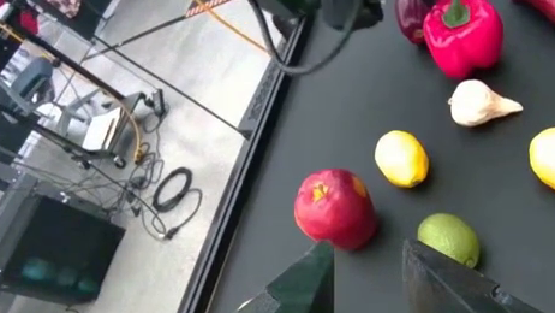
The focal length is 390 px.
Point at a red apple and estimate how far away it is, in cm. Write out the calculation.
Location: (335, 211)
Edges: (293, 209), (374, 209)
Size in pixels = 374 − 293 = 81 px
Real size ≈ 7.9 cm
Depth = focal length × real size / size in pixels = 390 × 7.9 / 81 = 38.0 cm
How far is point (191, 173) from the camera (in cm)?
228.0
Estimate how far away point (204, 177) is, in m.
2.19
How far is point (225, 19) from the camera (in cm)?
301.5
